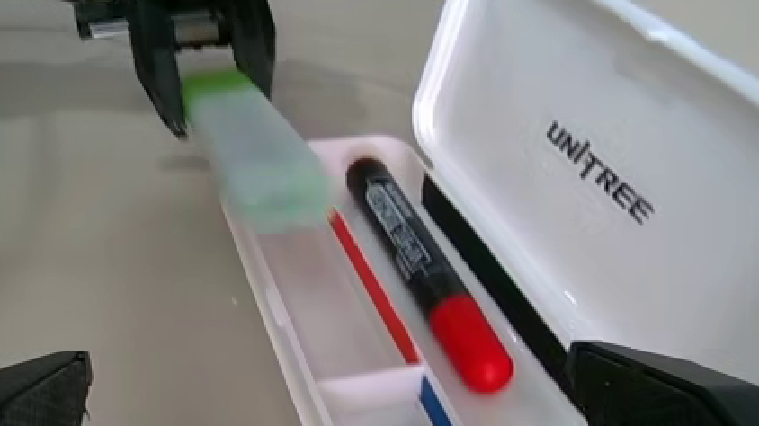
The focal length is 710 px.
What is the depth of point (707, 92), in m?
0.19
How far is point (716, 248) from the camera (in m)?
0.20
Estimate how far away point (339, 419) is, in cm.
22.7
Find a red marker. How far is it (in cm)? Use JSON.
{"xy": [459, 324], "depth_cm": 24.2}
